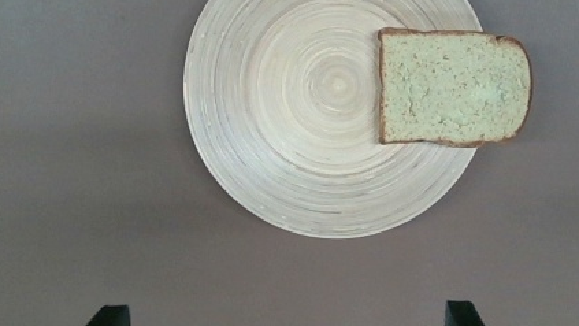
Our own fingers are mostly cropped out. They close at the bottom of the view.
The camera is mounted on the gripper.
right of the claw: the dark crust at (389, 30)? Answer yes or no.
Yes

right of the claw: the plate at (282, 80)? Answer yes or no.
No

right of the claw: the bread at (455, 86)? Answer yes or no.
Yes

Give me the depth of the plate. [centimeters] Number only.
54.9

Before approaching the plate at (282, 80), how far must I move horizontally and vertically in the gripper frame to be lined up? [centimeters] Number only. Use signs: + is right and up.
-3.4, 6.2

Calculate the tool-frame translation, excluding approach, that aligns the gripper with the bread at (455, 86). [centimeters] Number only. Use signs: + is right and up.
13.4, 5.7

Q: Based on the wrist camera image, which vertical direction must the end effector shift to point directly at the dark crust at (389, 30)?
up

